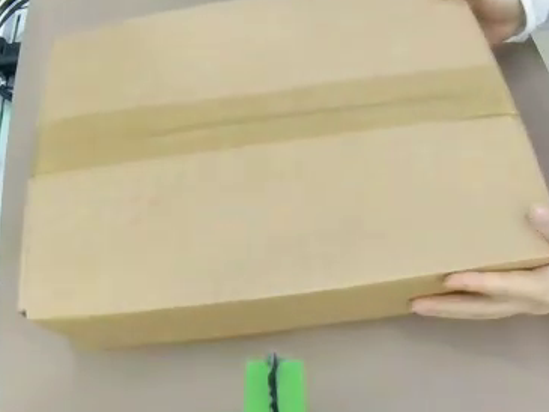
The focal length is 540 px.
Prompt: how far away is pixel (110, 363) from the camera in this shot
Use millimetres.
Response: About 421 millimetres.

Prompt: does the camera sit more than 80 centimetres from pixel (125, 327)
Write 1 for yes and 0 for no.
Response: 0

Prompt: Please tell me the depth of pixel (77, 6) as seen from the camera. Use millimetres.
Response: About 587 millimetres.

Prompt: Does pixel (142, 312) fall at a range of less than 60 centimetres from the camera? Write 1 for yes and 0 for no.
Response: 1

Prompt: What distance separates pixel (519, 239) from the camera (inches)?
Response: About 12.5 inches.

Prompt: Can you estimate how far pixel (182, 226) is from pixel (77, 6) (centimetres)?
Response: About 39.9 centimetres.

